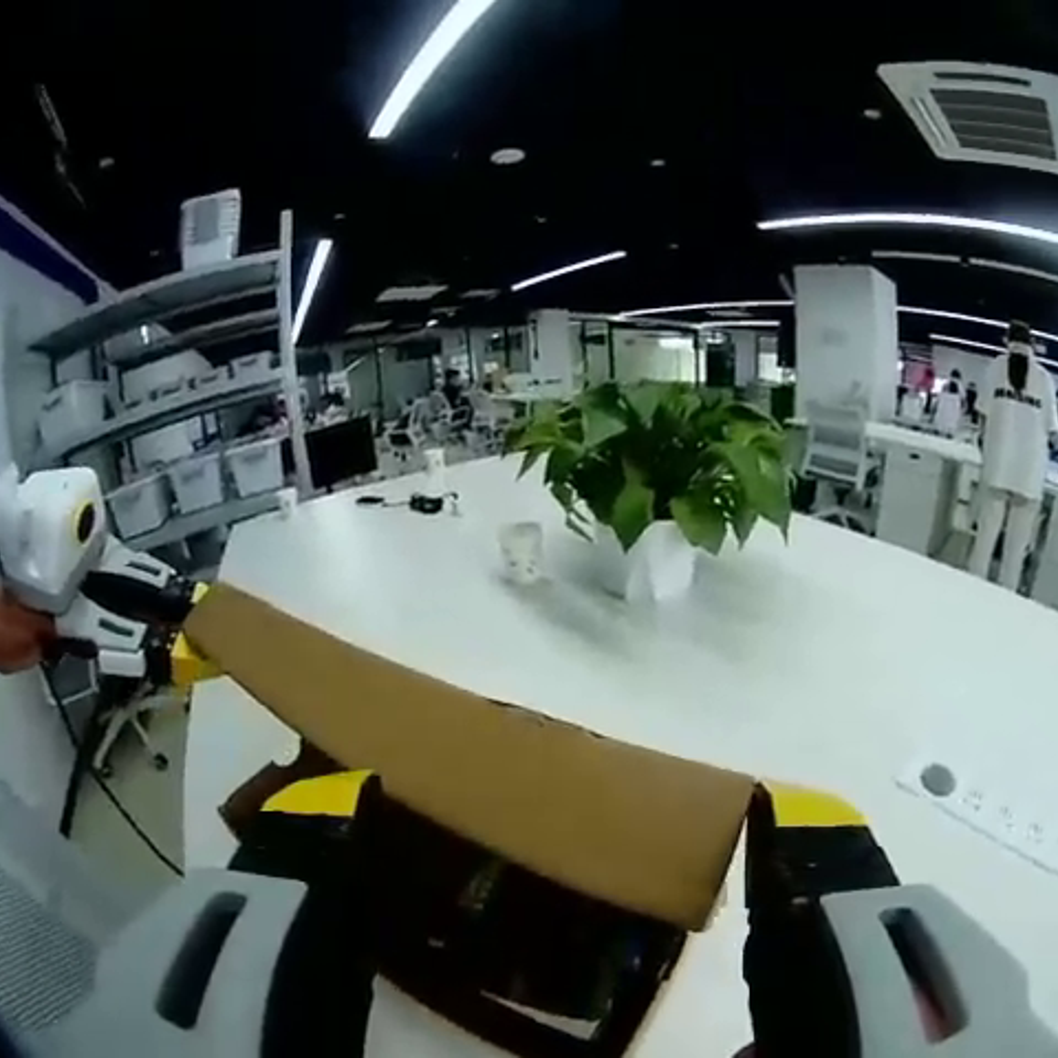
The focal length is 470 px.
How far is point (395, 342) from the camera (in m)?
5.585
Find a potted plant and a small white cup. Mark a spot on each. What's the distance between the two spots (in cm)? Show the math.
Potted plant: pixel (662, 472), depth ≈ 54.3 cm
Small white cup: pixel (521, 538), depth ≈ 69.4 cm
Gap across the image ≈ 19.4 cm
Depth gap = 69.4 - 54.3 = 15.1 cm
Straight-line distance = sqrt(gap across the image^2 + depth gap^2) = sqrt(19.4^2 + 15.1^2) = 24.6 cm
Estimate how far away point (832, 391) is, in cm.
447.6
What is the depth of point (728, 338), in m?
5.312
